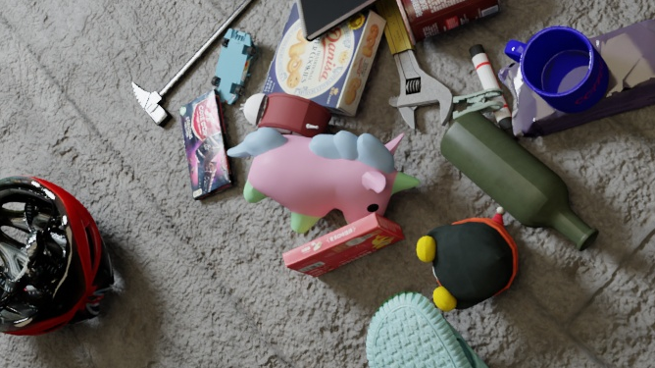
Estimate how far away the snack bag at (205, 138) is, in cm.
131.1
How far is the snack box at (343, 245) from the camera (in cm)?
112.6
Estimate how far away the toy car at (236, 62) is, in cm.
132.9
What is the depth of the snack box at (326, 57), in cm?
124.2
